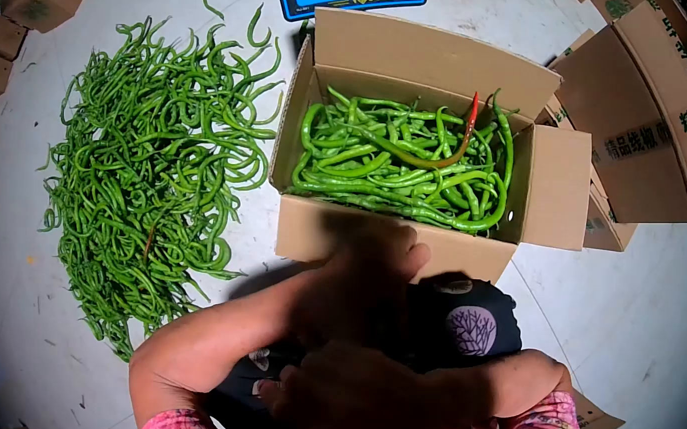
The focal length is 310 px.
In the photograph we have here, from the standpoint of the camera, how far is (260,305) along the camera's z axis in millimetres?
277

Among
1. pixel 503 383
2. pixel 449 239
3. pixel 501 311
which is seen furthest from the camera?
pixel 449 239

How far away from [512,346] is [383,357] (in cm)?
17.6

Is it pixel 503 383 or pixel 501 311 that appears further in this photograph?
pixel 501 311

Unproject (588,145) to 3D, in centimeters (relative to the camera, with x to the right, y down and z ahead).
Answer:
(36.5, -10.0, 34.0)

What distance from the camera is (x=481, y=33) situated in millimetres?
744

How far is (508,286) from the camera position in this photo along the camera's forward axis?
77.5 cm

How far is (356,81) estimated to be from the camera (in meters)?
0.44

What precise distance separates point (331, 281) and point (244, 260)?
500 millimetres

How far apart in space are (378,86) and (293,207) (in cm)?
22.5

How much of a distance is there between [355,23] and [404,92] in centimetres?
14.2

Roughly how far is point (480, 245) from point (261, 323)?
0.31 meters

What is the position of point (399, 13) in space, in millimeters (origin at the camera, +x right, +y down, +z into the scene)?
(168, -598, 762)

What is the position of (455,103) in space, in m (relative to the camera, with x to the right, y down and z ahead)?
(0.173, -0.169, 0.428)

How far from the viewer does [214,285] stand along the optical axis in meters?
0.72

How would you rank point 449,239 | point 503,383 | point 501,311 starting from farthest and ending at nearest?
point 449,239, point 501,311, point 503,383

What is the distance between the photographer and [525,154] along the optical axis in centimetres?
42.3

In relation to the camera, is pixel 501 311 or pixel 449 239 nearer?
pixel 501 311

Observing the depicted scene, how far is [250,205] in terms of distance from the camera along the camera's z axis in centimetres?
73.1

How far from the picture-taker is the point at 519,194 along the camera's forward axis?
1.391 feet

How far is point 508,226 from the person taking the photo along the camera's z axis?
45.0cm

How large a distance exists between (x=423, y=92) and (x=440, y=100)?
0.03 meters
